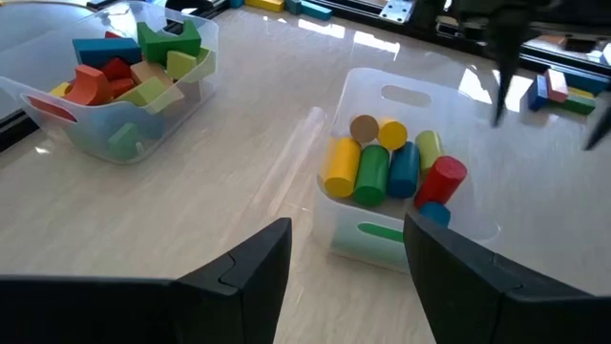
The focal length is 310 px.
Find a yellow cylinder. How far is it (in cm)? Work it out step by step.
Position in the image: (340, 167)
Edges: (324, 163), (357, 170)
Size in pixels = √((357 − 324)² + (170 − 163)²) = 34 px
Real size ≈ 3.3 cm
Depth = focal length × real size ÷ size in pixels = 310 × 3.3 ÷ 34 = 30.1 cm
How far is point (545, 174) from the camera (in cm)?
38.8
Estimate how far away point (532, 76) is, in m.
0.551
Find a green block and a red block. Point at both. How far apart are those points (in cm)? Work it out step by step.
Green block: pixel (156, 43), depth ≈ 33.1 cm
Red block: pixel (446, 175), depth ≈ 27.0 cm
Difference in the image plane ≈ 31.9 cm
Depth difference = 33.1 − 27.0 = 6.1 cm
Distance = √(difference in the image plane² + depth difference²) = √(31.9² + 6.1²) = 32.5 cm
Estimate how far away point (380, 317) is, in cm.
24.9
